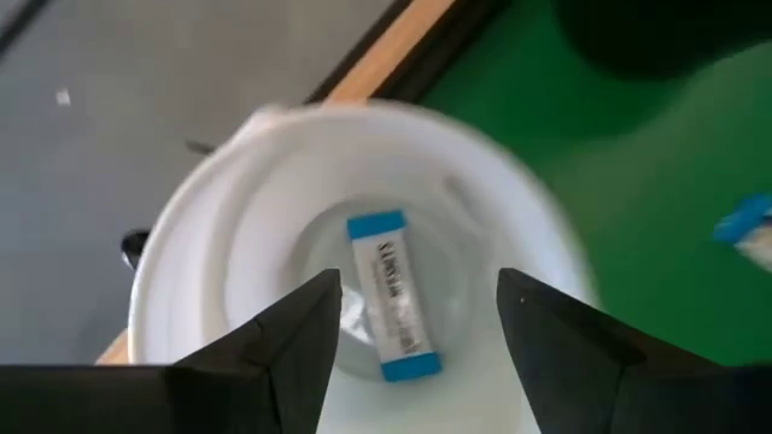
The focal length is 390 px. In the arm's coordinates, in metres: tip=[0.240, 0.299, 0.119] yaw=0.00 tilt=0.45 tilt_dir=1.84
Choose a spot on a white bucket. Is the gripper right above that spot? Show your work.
White bucket: pixel (317, 164)
Spot straight below the gripper: (434, 268)
Gap right in the image ≈ -0.047 m
Gap up in the image ≈ 0.048 m
Image right, in the arm's axes = (cos(yaw), sin(yaw)) = (cos(0.00), sin(0.00)) = (1.000, 0.000)
Image up, in the arm's axes = (-sin(yaw), cos(yaw)) = (0.000, 1.000)
Move = gap right · image right + gap up · image up = -0.047 · (1.000, 0.000) + 0.048 · (0.000, 1.000) = (-0.047, 0.048) m
New position = tip + move = (0.240, 0.299) + (-0.047, 0.048) = (0.193, 0.347) m
Distance to move = √((-0.047)² + 0.048²) = 0.067 m
Lined up (within 0.02 m)? 0.067 ≥ 0.02, so no
